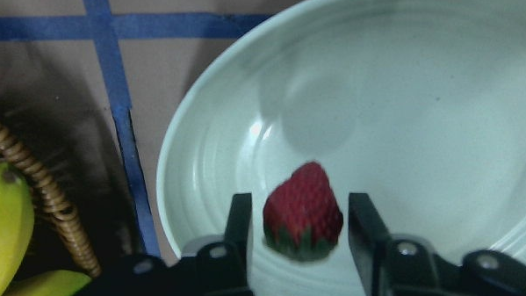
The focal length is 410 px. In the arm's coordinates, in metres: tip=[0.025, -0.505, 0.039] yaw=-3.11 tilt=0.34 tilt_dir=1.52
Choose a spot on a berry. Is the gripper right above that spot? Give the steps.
Berry: at (304, 211)
Spot straight below the gripper: (301, 215)
Gap right in the image ≈ 0.000 m
Gap up in the image ≈ 0.014 m
Image right, in the arm's axes = (cos(yaw), sin(yaw)) = (cos(-3.11), sin(-3.11)) = (-1.000, -0.032)
Image up, in the arm's axes = (-sin(yaw), cos(yaw)) = (0.032, -1.000)
Move = gap right × image right + gap up × image up = 0.000 × (-1.000, -0.032) + 0.014 × (0.032, -1.000) = (0.000, -0.014) m
New position = tip + move = (0.025, -0.505) + (0.000, -0.014) = (0.025, -0.519) m
Length of the move = √(0.000² + (-0.014)²) = 0.014 m
Lined up (within 0.02 m)? 0.014 < 0.02, so yes
